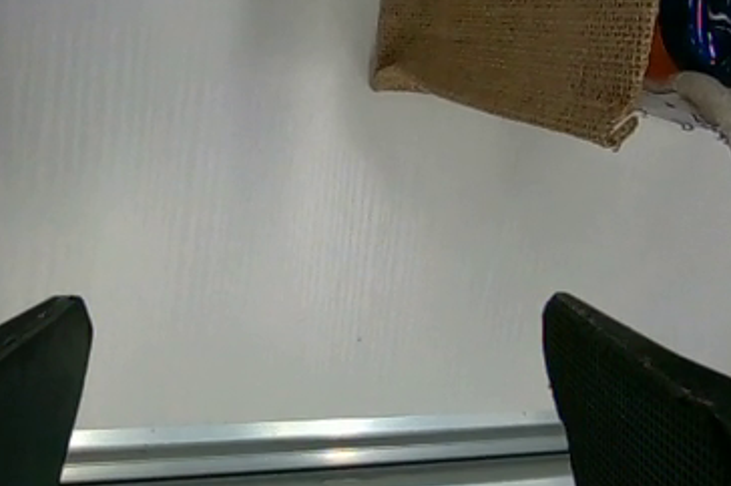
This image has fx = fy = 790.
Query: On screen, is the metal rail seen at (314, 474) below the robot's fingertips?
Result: yes
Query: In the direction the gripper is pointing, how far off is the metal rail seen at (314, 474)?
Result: 7.3 cm
